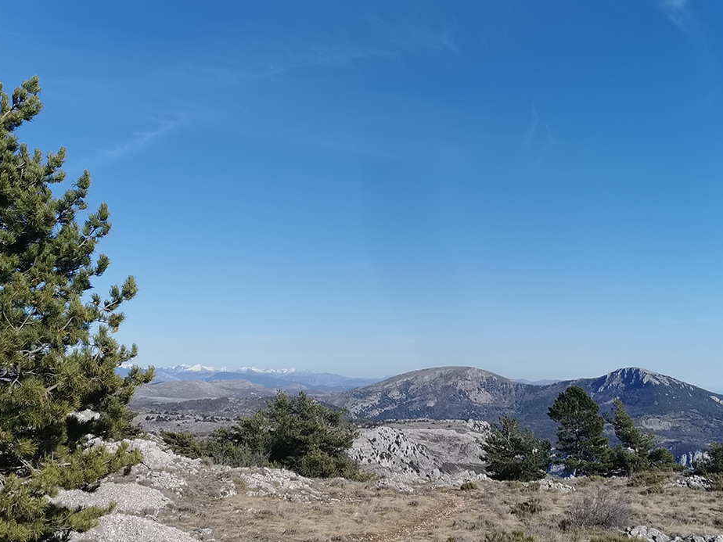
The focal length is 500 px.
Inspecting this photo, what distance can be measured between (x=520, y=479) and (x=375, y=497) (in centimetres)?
1949

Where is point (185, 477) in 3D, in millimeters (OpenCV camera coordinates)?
(-8767, 10390, 25549)

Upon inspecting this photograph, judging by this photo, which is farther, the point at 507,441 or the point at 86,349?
the point at 507,441

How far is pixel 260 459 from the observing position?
38268mm

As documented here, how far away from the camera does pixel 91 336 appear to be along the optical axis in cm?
997

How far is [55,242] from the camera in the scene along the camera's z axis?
34.1 ft

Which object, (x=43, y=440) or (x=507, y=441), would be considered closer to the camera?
(x=43, y=440)

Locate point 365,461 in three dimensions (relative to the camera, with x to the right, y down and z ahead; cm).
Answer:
(81, 2891, 7603)

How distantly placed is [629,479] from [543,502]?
39.6 feet

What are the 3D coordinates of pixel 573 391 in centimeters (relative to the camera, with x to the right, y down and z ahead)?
(2166, 1221, 4971)

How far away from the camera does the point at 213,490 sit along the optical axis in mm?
23427

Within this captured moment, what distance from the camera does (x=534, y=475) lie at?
131 feet

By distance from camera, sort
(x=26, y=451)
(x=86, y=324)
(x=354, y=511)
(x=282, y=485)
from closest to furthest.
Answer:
(x=26, y=451) < (x=86, y=324) < (x=354, y=511) < (x=282, y=485)

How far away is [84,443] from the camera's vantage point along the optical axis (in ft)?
36.6

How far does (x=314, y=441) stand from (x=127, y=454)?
34.2 meters

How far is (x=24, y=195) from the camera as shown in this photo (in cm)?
985

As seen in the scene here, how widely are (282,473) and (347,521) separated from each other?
1157cm

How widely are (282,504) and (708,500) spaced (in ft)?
60.3

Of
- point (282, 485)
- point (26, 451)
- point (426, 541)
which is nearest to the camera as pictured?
point (26, 451)

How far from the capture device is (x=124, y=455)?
32.0 feet

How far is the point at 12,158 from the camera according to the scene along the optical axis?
34.1ft

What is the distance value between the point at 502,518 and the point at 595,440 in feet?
106

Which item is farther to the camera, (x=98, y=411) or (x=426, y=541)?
(x=426, y=541)
